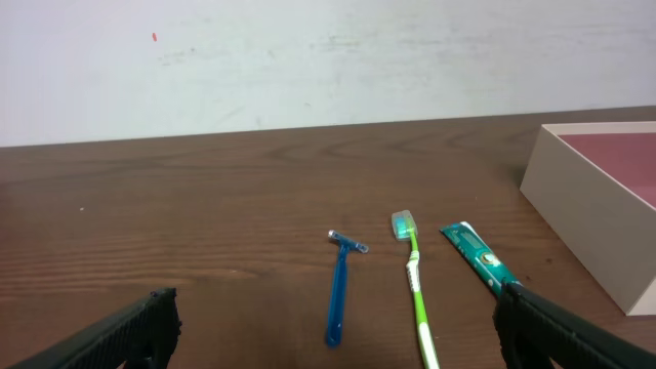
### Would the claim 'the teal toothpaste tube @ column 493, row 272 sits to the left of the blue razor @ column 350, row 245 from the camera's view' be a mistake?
yes

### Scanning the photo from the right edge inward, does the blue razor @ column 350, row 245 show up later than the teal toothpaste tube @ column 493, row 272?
yes

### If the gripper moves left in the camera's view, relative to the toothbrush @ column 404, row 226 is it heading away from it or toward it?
away from it

